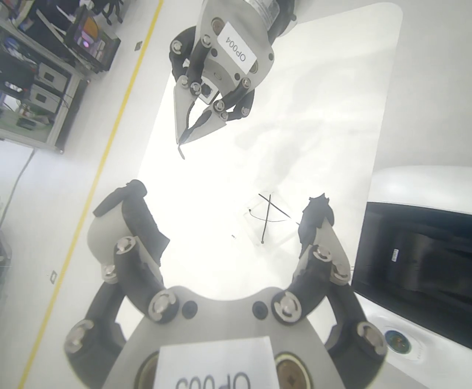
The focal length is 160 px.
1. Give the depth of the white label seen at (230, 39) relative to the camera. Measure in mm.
134mm
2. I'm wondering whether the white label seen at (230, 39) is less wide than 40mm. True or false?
true
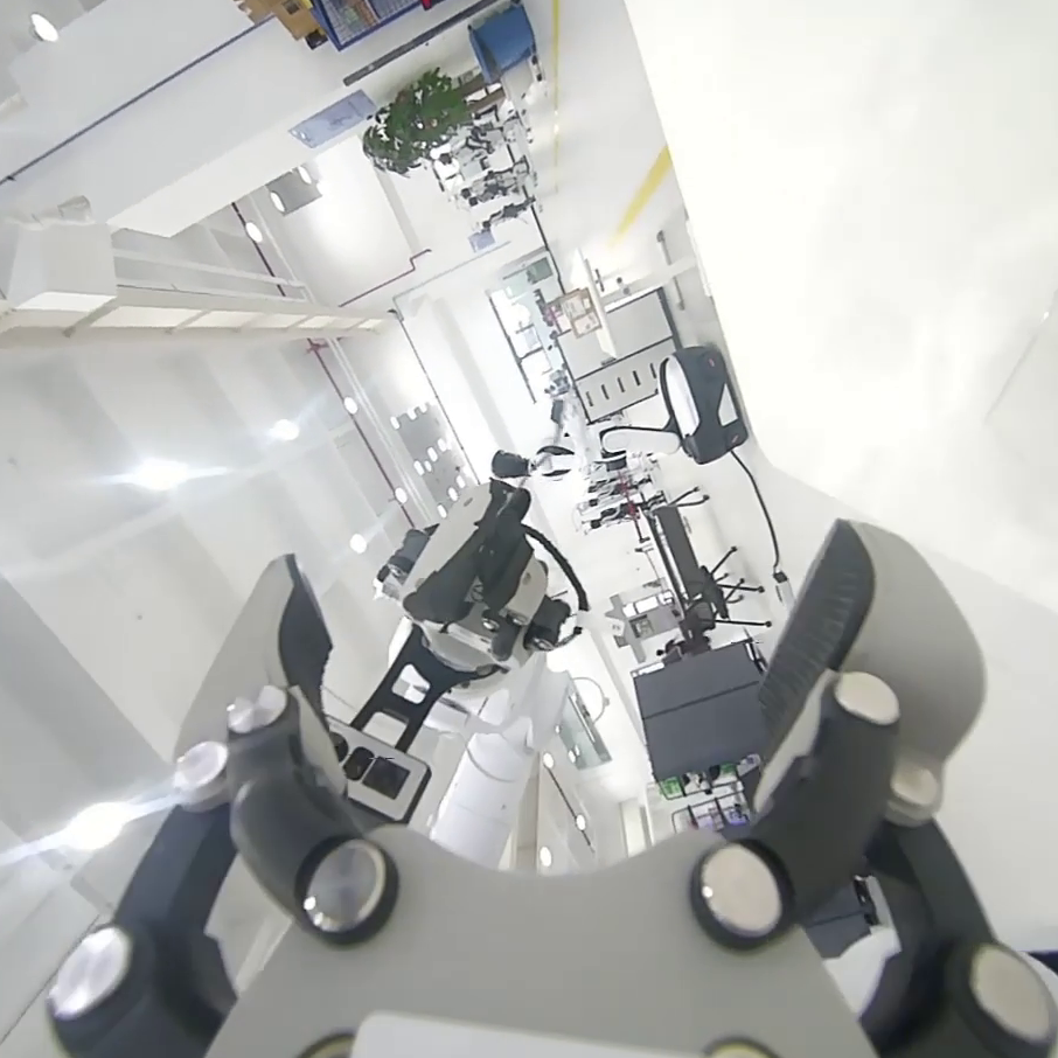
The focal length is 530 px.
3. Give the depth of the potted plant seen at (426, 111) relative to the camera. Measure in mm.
4537mm
